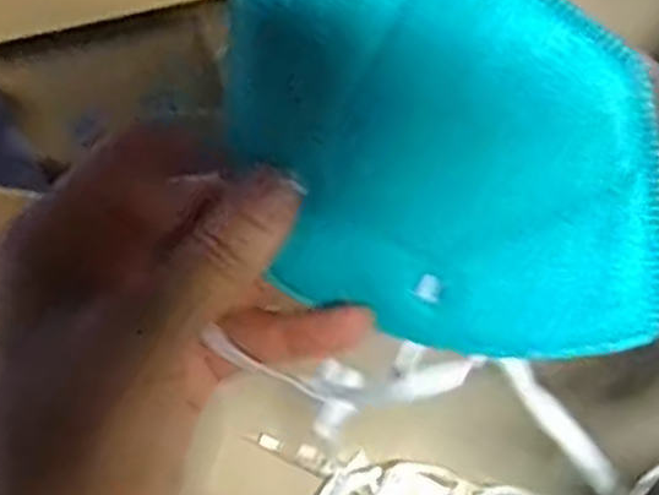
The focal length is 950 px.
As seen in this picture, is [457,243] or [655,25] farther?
[655,25]

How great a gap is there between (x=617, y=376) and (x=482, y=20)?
0.260m

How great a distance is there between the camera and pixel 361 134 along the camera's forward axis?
0.817 ft

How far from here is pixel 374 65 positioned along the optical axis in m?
0.244

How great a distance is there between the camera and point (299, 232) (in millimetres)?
261

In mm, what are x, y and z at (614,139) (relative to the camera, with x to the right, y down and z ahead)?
(71, -27, 233)

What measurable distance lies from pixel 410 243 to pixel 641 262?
0.060 m

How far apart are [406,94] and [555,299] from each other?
2.59 inches

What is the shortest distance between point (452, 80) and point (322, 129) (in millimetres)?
37

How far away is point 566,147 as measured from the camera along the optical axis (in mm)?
236

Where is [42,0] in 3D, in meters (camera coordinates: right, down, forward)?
(-0.222, -0.191, 0.760)

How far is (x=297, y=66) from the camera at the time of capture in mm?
248

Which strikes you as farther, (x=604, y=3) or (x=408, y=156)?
(x=604, y=3)

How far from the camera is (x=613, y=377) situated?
0.445 metres

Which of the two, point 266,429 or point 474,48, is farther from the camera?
point 266,429

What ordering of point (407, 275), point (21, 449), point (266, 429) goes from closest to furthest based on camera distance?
point (21, 449)
point (407, 275)
point (266, 429)

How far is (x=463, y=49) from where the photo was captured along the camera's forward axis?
0.776 ft

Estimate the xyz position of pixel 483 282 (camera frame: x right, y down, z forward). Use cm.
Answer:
(4.1, 0.9, 25.1)

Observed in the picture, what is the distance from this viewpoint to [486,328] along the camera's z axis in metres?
0.254

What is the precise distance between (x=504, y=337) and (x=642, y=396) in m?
0.215

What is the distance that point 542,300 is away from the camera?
0.248 m

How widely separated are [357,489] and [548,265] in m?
0.332

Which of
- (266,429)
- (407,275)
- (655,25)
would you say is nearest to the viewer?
(407,275)
